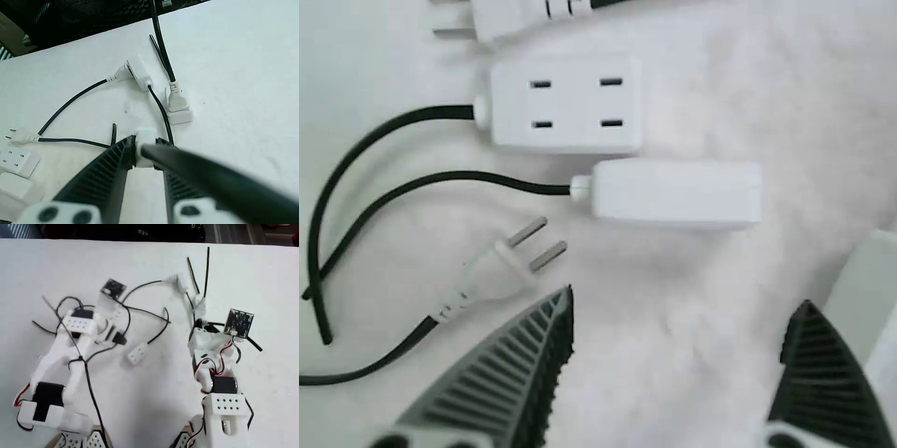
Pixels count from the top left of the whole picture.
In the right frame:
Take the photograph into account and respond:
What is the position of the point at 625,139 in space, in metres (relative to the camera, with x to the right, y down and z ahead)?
(0.011, -0.023, 0.121)

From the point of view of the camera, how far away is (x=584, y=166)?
140mm

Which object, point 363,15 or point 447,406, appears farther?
point 363,15

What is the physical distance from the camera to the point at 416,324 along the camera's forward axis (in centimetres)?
15.6

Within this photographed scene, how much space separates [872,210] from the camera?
13.0 cm

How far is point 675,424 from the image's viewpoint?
0.508 feet

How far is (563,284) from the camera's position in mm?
148

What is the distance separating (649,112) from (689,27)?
27 millimetres

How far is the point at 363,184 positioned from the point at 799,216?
5.72 inches

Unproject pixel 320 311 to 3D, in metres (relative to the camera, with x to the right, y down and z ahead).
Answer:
(-0.097, 0.034, 0.155)

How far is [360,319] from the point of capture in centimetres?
15.8

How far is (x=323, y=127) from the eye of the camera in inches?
5.71

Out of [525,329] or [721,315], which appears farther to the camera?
[721,315]

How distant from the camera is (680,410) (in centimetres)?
15.3

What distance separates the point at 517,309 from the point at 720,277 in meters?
0.071

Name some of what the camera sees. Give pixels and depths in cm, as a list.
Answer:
- loose two-prong plug (500, 271): 13.6 cm
- white outlet socket (565, 116): 12.3 cm

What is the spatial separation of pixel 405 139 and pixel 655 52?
0.286ft
